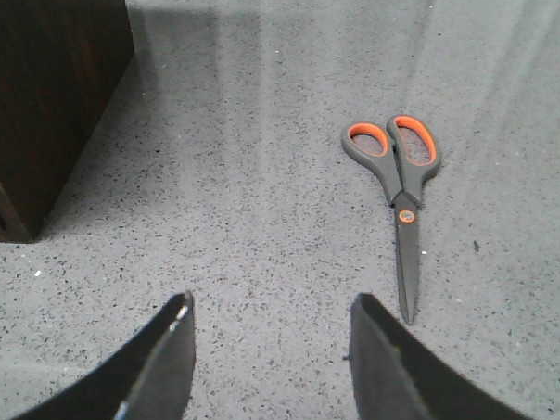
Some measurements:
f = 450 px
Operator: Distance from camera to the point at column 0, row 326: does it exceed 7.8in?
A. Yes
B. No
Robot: A.
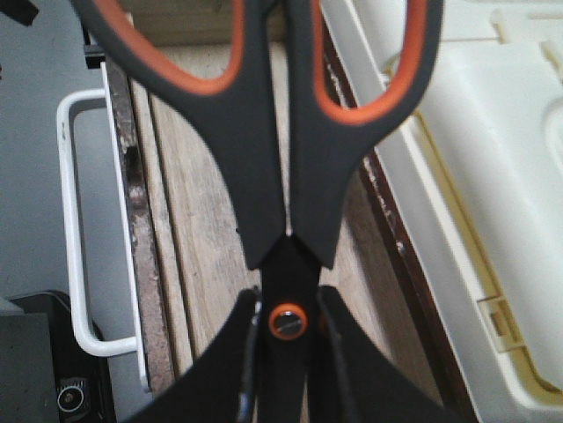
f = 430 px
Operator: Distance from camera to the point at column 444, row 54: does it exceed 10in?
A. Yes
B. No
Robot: B.
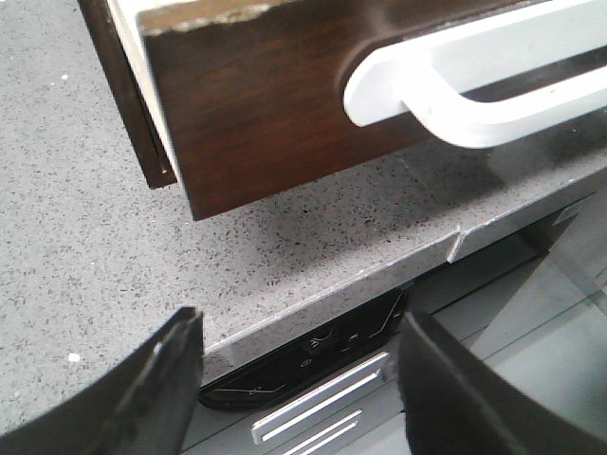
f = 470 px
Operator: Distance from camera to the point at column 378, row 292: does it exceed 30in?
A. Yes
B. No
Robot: B.
